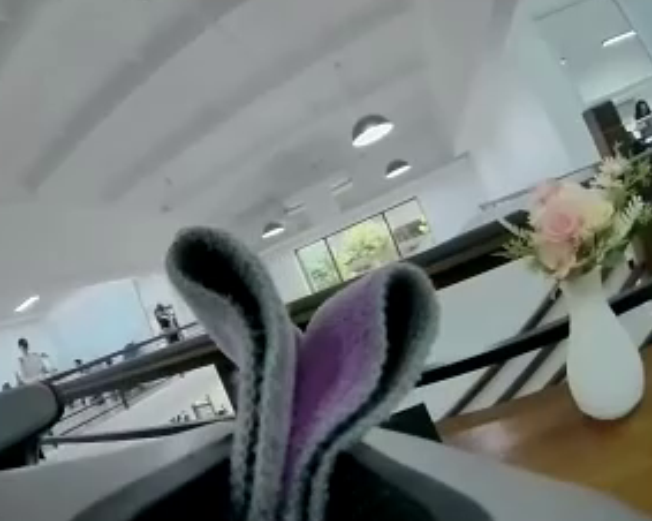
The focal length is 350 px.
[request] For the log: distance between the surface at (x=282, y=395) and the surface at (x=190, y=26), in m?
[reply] 4.335
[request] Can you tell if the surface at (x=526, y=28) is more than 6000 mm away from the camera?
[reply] Nope.
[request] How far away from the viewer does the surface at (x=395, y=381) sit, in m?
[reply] 0.086
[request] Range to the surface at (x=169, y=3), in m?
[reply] 2.815
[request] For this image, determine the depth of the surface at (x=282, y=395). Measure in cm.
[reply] 8.2
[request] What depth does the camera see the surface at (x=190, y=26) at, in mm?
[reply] 3234
